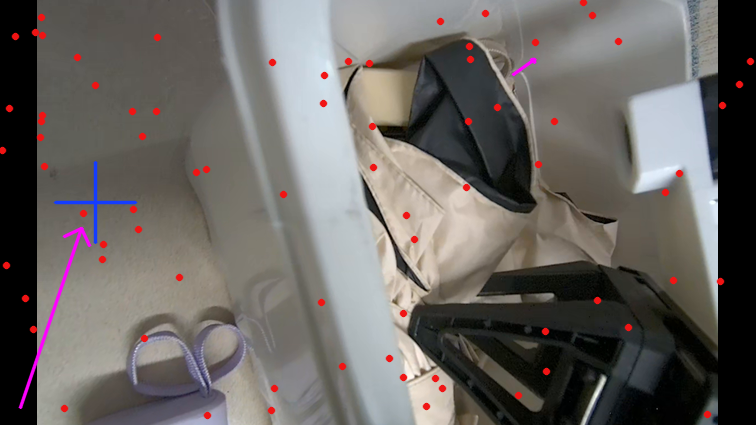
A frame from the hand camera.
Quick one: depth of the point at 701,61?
49.4 centimeters
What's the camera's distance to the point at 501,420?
13.9 centimeters
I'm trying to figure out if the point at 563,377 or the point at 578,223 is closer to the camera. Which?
the point at 563,377
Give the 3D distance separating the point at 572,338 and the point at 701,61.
58.4 centimeters
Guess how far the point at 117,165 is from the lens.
16.5 centimeters
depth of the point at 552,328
12.6 centimeters
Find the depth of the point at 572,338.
12.3 centimeters
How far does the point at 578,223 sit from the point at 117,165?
23.2 centimeters
